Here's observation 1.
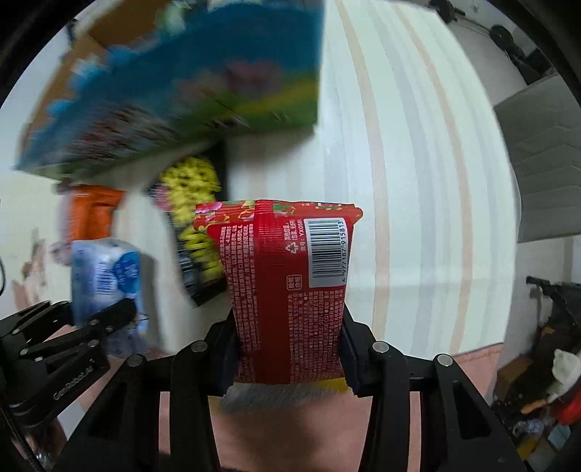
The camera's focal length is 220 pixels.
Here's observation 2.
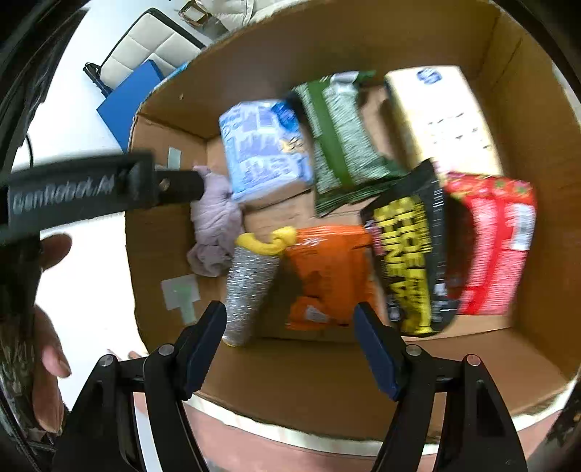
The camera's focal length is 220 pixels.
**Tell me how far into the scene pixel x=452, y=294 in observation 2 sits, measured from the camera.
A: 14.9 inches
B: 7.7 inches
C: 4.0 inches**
C

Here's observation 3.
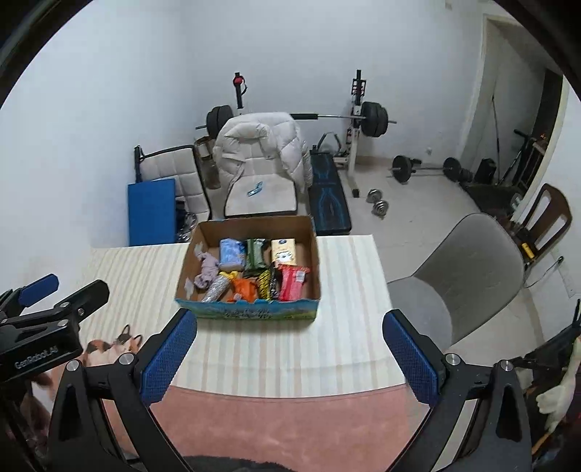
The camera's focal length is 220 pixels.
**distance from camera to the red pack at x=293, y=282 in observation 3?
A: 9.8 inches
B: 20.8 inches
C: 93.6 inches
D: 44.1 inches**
B

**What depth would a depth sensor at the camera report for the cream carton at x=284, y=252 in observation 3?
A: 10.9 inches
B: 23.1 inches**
B

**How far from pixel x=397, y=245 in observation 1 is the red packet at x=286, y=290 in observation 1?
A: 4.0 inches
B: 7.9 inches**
A

